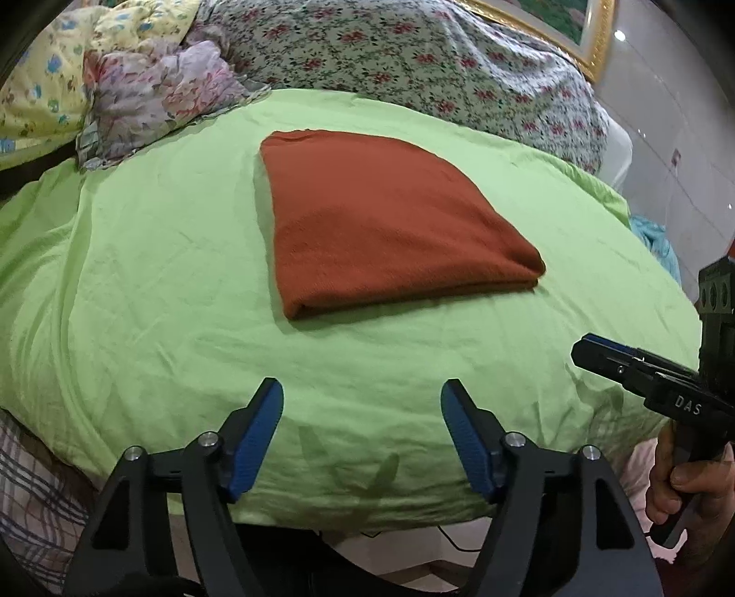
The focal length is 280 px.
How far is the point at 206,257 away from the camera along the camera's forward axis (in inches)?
7.91

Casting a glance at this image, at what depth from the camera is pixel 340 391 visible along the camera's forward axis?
0.158 metres

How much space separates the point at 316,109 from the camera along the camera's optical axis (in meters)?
0.509

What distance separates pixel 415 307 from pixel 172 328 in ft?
0.570

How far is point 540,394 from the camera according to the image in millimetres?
179

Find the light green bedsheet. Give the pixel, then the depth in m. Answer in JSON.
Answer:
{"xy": [138, 275], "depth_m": 0.172}

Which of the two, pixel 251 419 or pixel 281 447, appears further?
pixel 281 447

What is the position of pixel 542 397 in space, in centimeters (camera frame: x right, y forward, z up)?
(13.6, 17.7, -6.9)

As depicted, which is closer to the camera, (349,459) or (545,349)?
(349,459)

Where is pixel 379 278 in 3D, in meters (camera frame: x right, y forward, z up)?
(0.009, 0.187, 0.019)

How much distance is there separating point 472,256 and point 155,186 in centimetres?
37.1

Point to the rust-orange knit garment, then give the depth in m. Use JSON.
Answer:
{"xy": [390, 220], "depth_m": 0.216}

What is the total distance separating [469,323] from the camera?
208 millimetres

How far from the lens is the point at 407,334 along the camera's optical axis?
0.191 metres

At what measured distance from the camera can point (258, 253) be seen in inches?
8.48

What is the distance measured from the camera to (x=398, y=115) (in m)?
0.569

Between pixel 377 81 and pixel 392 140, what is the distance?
366 mm

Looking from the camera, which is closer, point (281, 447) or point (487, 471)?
point (487, 471)

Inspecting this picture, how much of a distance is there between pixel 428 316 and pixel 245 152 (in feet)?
1.169
